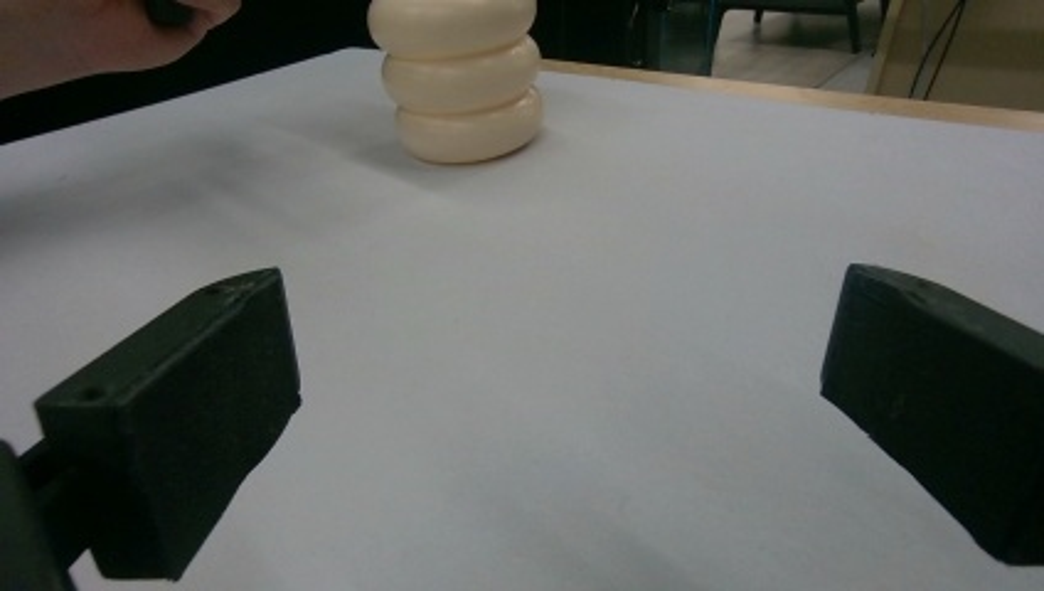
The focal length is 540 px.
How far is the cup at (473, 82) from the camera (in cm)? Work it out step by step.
Physical size ≈ 9.3 cm
Opposite edges: (385, 82), (533, 82)
Apparent size = 533 - 385 = 148 px
Depth = focal length × physical size / apparent size = 540 × 9.3 / 148 = 33.9 cm
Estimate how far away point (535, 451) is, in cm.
16.5
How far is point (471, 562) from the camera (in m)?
0.139
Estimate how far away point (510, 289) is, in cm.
23.4
